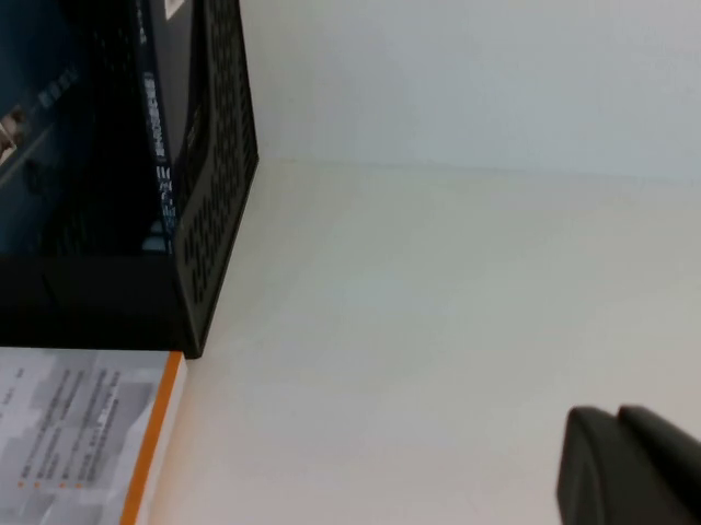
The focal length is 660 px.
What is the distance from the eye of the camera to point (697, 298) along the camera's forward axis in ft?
1.72

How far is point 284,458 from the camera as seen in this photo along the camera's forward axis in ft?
1.32

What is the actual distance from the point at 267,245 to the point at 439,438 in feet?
0.73

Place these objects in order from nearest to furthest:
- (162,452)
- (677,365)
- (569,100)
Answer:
(162,452)
(677,365)
(569,100)

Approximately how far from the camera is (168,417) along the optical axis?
387 mm

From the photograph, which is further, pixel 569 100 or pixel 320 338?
pixel 569 100

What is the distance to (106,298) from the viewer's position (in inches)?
15.91

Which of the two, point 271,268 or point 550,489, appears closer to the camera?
point 550,489

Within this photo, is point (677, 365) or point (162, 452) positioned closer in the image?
point (162, 452)

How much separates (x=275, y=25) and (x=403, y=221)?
201 mm

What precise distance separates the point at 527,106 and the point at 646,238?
0.16 metres

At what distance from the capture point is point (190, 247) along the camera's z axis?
424mm

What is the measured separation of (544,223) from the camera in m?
0.59

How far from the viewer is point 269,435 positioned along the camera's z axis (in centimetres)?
41.2

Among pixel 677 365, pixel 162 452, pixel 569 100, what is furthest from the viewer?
pixel 569 100

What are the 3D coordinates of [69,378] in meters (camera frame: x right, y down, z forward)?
(-0.157, 0.058, 0.377)

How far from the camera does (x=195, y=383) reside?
438 mm

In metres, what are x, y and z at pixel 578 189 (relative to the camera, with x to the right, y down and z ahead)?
(0.218, -0.082, 0.631)

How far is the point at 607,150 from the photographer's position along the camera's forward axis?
64.5 cm

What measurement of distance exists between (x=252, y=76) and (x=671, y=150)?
40.3 centimetres

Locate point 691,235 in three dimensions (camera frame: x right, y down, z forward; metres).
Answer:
(0.299, -0.036, 0.585)

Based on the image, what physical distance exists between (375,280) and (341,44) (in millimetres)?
217

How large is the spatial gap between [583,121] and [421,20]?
0.18 meters
